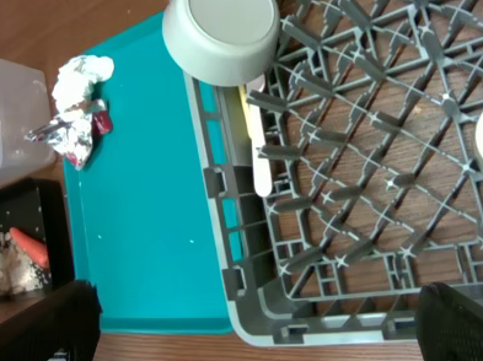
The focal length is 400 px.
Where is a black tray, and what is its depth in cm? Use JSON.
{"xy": [30, 199], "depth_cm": 68.3}
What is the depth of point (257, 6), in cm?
37.5
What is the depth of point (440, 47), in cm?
33.5
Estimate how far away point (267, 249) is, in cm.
42.6
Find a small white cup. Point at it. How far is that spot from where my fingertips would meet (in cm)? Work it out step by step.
Where the fingertips would meet: at (256, 302), depth ≈ 9.5 cm
Small white cup: at (220, 23), depth ≈ 36.0 cm
Ahead = object depth - fingertip depth = 36.0 - 9.5 = 26.5 cm
Right of the fingertips ≈ -3.3 cm
Down from the fingertips ≈ -15.4 cm
Distance = √(ahead² + right² + down²) = √(26.5² + (-3.3)² + (-15.4)²) = 30.8 cm
